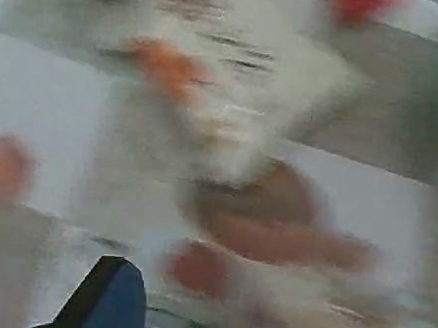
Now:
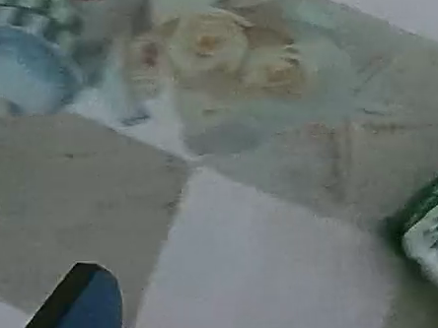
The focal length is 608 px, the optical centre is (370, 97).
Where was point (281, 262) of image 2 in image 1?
out of view
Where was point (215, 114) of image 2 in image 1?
out of view
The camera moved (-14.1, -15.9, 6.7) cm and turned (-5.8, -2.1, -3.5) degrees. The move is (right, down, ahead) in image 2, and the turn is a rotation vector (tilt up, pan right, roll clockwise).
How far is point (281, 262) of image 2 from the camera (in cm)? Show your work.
Same point in image 1: out of view, so can't triangulate
Depth by eye: about 16.4 cm
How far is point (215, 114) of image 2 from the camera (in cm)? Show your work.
Same point in image 1: out of view, so can't triangulate
Depth by eye: about 17.0 cm
